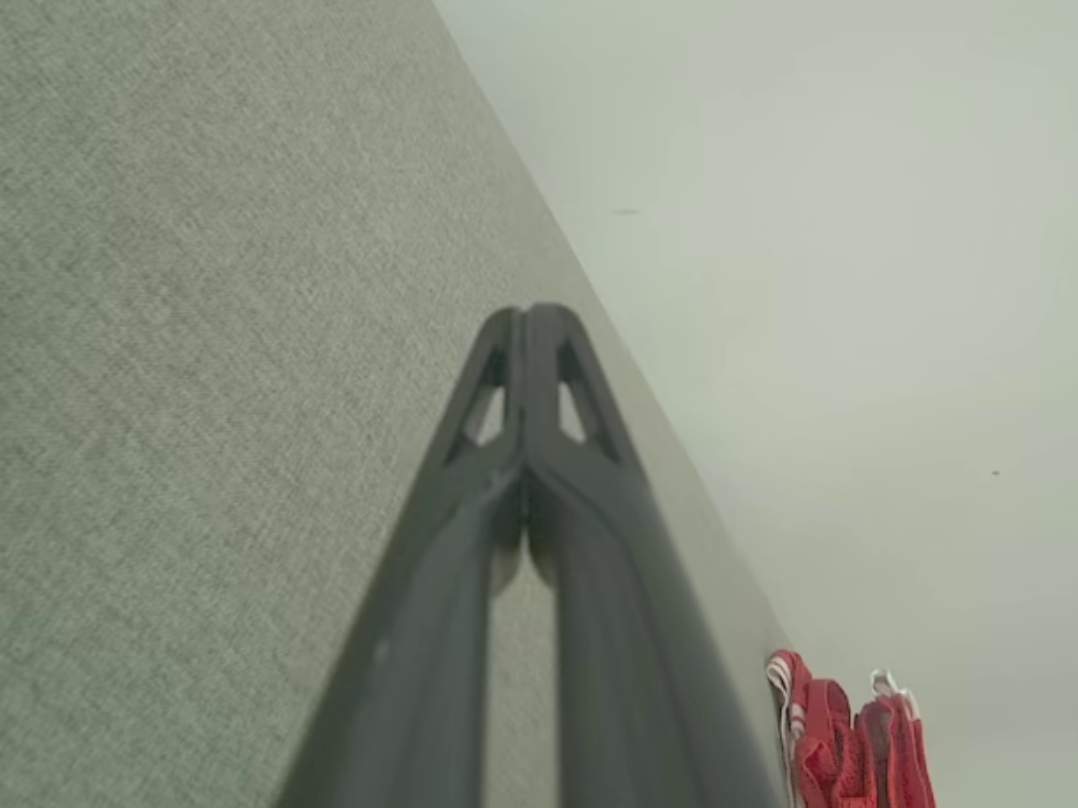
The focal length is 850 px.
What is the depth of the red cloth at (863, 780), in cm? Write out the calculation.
True size ≈ 8.0 cm
Edge pixels: (799, 795), (925, 767)
Size in pixels = √((925 - 799)² + (795 - 767)²) = 129 px
Distance = focal length × true size / size in pixels = 850 × 8.0 / 129 = 52.7 cm
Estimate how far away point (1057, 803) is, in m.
0.998
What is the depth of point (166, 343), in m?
0.207
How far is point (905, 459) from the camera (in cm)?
77.1
